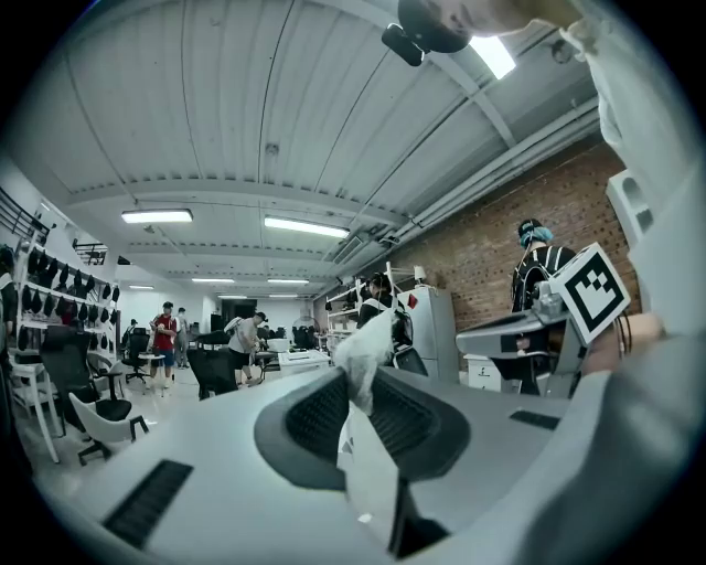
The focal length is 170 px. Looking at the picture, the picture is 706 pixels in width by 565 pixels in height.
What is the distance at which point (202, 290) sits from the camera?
408.2 cm

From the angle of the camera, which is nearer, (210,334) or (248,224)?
(210,334)

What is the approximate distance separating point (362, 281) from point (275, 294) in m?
3.230

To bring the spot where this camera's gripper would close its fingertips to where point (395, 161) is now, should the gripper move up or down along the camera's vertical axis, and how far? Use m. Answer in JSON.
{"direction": "up", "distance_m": 1.471}

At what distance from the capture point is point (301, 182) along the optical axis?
184.3 cm

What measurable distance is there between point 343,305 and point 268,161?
12.359 ft

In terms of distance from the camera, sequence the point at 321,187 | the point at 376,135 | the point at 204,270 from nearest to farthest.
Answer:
the point at 376,135, the point at 321,187, the point at 204,270

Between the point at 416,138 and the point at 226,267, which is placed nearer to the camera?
the point at 416,138

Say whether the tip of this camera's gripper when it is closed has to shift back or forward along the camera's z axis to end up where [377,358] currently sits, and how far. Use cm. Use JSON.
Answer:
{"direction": "back", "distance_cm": 2.1}

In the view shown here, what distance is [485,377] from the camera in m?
1.151

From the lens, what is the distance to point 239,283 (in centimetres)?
432.2

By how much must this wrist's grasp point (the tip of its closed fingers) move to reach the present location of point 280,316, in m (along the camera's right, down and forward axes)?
(-2.324, 0.988, 4.880)

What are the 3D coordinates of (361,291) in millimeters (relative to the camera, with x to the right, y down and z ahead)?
(138, 148, 2909)

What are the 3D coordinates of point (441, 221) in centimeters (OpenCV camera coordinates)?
(132.7, -93.8, 223.8)

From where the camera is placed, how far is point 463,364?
1.818 meters

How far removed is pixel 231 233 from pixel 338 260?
229.4 centimetres

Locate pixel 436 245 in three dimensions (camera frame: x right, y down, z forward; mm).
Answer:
(1261, -581, 2343)

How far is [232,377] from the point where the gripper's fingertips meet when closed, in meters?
1.603

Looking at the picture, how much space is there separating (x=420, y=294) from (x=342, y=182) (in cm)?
169.6

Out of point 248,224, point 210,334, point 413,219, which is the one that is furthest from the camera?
point 248,224

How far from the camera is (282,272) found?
15.800 ft

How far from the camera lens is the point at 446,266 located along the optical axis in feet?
7.183

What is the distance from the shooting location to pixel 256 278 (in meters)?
4.581

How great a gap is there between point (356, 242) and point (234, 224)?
7.184 feet

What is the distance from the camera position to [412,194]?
2.203 meters

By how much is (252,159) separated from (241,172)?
24.9cm

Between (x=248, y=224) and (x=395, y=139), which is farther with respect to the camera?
(x=248, y=224)
